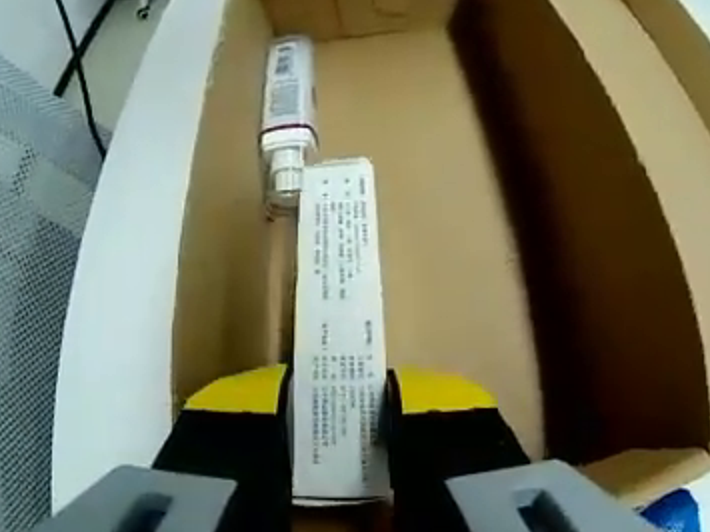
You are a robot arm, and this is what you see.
the box at pixel column 219, row 213 depth (from camera) (m): 0.16
foreground pick, the spot at pixel column 359, row 273 vs the tube at pixel column 285, row 123: spot at pixel column 359, row 273
the tube at pixel column 285, row 123 ↔ the carton at pixel column 339, row 293 distance (m): 0.12
range offset the spot at pixel column 553, row 141 behind the spot at pixel column 321, row 325 (m): 0.05
depth reading for the carton at pixel column 339, row 293 (m): 0.13
the spot at pixel column 349, row 489 depth value (m): 0.10
